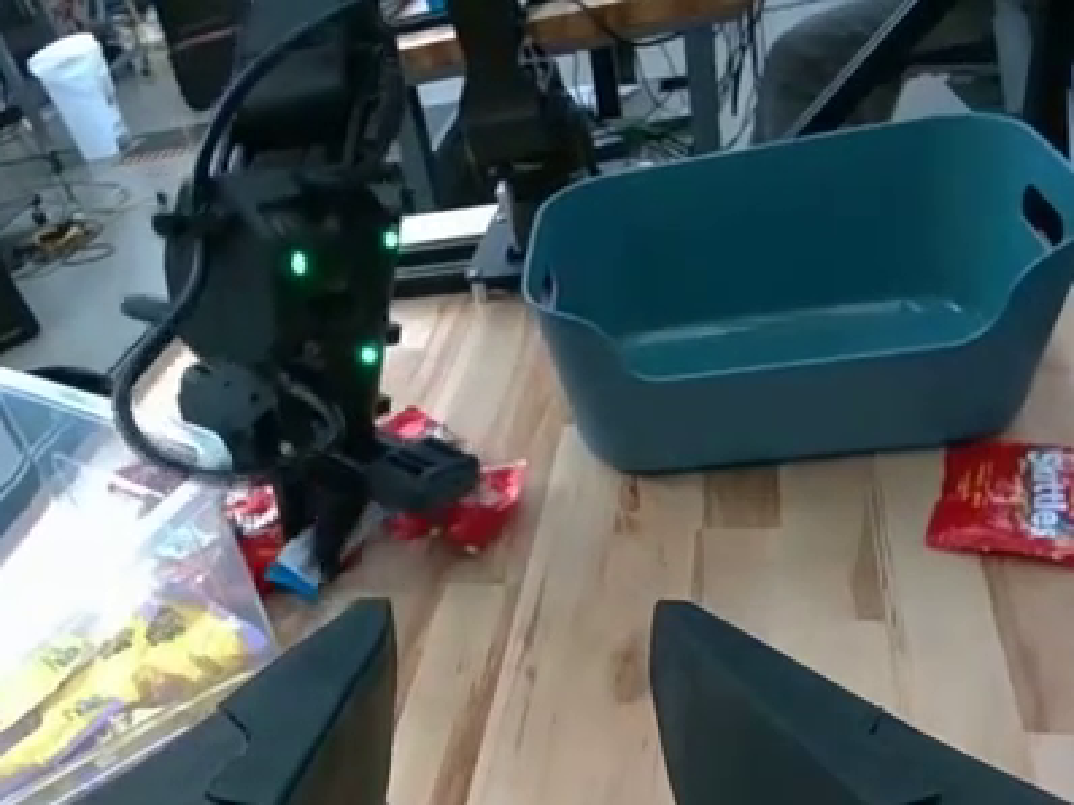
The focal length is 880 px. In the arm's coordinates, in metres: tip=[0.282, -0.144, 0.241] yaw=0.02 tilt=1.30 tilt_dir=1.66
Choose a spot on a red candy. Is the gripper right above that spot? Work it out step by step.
Red candy: pixel (1021, 509)
Going straight down, the gripper lands: below the picture
Error right in the picture ≈ 0.217 m
Error up in the picture ≈ 0.261 m
Picture right, in the arm's axes = (cos(yaw), sin(yaw)) = (cos(0.02), sin(0.02)) = (1.000, 0.020)
Picture up, in the arm's axes = (-sin(yaw), cos(yaw)) = (-0.020, 1.000)
Move = error right × picture right + error up × picture up = 0.217 × (1.000, 0.020) + 0.261 × (-0.020, 1.000) = (0.212, 0.265) m
New position = tip + move = (0.282, -0.144) + (0.212, 0.265) = (0.494, 0.121) m
Distance to move = √(0.212² + 0.265²) = 0.339 m
Lined up (within 0.02 m)? 0.339 ≥ 0.02, so no
